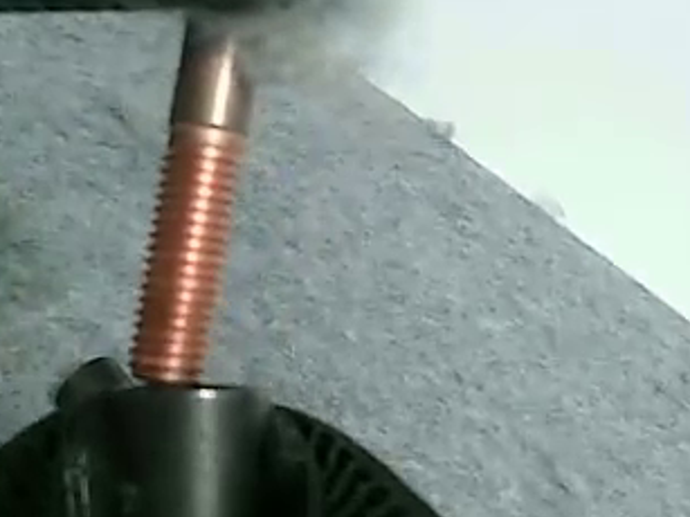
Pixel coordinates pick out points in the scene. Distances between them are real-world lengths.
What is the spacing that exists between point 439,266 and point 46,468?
29.3 centimetres

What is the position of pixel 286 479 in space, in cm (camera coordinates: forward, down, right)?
(11.6, 2.5, -0.7)

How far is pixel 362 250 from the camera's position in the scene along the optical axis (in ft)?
1.233

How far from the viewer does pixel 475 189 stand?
0.462 metres

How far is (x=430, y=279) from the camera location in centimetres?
38.2

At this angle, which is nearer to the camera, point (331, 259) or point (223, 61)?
point (223, 61)

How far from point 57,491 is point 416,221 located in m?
0.314

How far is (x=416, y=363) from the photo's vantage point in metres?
0.334

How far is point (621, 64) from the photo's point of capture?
448 mm

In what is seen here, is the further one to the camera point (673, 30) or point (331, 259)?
point (673, 30)

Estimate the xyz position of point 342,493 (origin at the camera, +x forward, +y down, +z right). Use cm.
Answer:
(11.0, 2.5, 0.0)

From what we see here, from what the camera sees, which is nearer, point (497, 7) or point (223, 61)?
point (223, 61)

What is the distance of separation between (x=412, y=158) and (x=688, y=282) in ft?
0.425

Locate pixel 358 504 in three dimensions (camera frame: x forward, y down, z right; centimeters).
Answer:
(10.8, 2.6, 0.1)

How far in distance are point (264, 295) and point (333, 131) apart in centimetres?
13.9

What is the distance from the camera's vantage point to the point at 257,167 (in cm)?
38.7

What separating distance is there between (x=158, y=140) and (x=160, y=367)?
0.869 ft

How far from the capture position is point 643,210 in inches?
18.02

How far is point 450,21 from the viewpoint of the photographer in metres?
0.484

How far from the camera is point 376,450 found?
0.290m

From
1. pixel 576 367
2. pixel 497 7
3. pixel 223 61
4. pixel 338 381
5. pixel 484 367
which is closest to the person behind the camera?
pixel 223 61

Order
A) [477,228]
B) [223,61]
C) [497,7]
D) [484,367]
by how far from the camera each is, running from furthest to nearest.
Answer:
[497,7]
[477,228]
[484,367]
[223,61]

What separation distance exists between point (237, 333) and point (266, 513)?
18.6 cm
